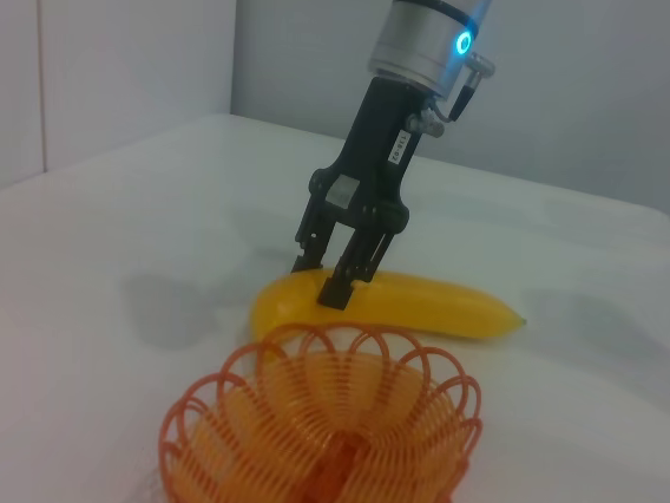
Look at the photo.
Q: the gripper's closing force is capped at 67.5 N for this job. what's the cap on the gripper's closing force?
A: 67.5 N
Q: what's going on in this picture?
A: a black robot gripper is reaching down to a yellow object on a white surface, with an orange woven basket in front.
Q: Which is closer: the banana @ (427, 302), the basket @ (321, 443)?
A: The basket.
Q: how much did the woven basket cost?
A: can't tell from the photo
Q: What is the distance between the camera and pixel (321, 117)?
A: 41.6 inches.
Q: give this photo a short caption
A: robot gripper at work near a basket
